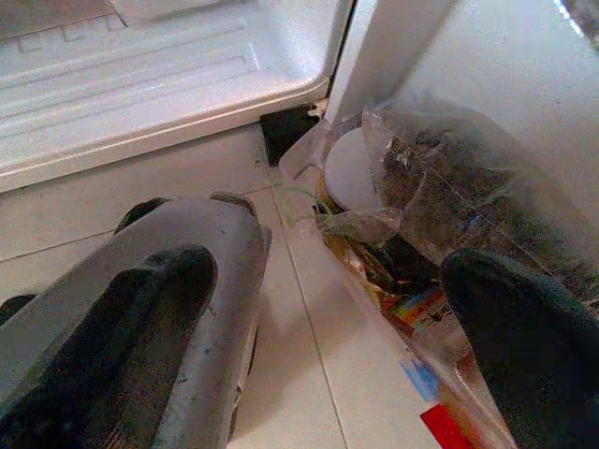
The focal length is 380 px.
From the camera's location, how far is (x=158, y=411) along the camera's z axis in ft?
0.25

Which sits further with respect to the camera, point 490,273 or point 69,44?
point 69,44

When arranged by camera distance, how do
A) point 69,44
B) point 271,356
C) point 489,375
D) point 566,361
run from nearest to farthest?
1. point 566,361
2. point 489,375
3. point 69,44
4. point 271,356

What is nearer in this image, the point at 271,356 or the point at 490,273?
the point at 490,273

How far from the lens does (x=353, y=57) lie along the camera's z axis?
0.922 ft

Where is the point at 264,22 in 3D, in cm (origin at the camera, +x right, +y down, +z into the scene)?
(-4.0, -22.2, 41.6)

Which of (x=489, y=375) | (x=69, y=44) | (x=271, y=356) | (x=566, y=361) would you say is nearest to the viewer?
(x=566, y=361)

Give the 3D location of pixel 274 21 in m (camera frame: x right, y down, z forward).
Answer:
(-0.028, -0.222, 0.414)

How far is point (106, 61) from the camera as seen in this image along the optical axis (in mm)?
407

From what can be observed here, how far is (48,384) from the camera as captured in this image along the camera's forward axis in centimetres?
5.6

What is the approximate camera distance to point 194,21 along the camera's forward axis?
41.4 cm

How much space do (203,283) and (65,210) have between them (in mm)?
487

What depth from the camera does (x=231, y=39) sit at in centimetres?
41.5

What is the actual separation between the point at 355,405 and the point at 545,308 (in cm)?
49.0

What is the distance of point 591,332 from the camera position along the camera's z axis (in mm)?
63

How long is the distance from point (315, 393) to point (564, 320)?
0.48 metres

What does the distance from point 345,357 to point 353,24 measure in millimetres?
405

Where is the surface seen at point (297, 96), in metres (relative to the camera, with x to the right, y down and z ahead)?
(-0.003, -0.151, 0.451)

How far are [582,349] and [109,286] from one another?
8.4 cm

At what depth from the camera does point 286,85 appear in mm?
433

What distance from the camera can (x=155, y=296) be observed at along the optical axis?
0.07 m

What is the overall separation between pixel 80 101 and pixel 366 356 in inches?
18.26

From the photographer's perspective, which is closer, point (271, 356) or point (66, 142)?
point (66, 142)
